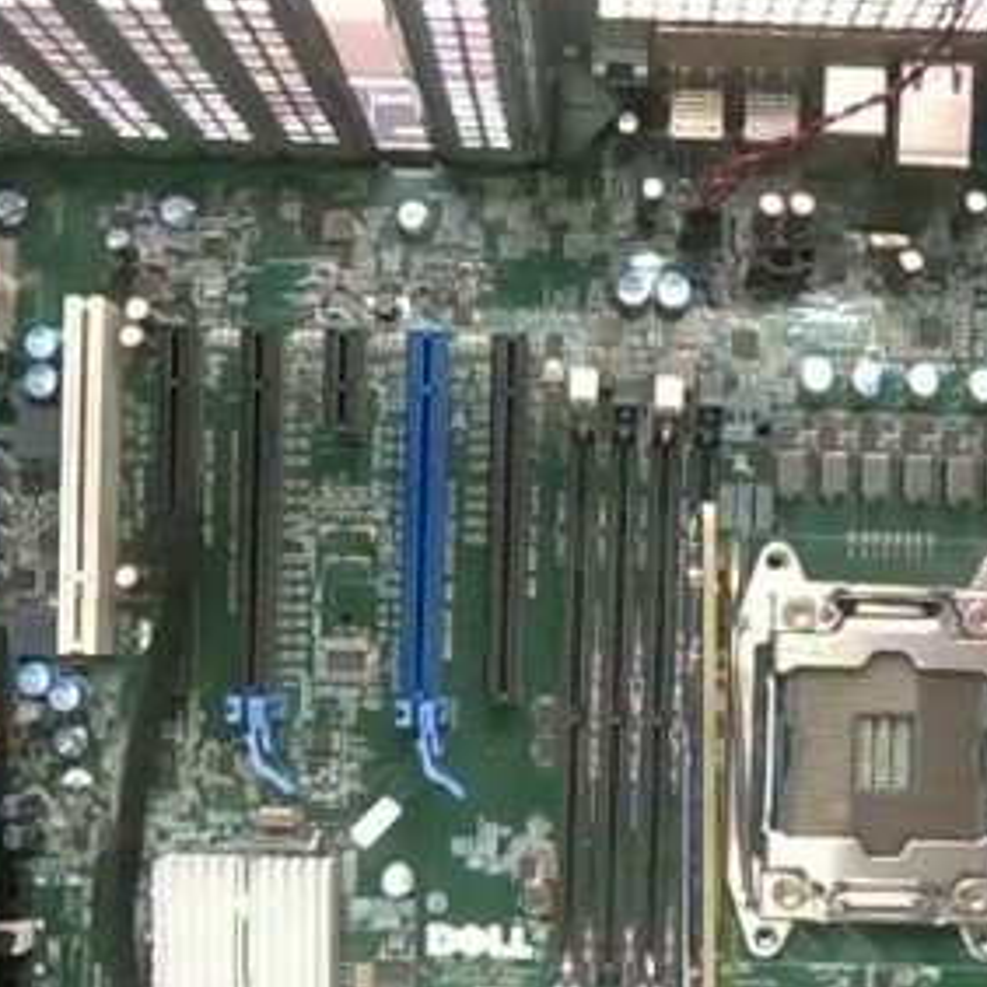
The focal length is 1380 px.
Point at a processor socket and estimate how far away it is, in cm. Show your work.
Position in the image: (887, 698)
Edge pixels: (878, 922), (887, 586)
Size in the image = √((887 - 878)² + (922 - 586)²) = 336 px
True size ≈ 8.4 cm
Distance from the camera = focal length · true size / size in the image = 1380 · 8.4 / 336 = 34.5 cm
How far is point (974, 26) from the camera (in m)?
0.30
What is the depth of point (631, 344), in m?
0.34
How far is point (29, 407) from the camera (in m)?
0.34
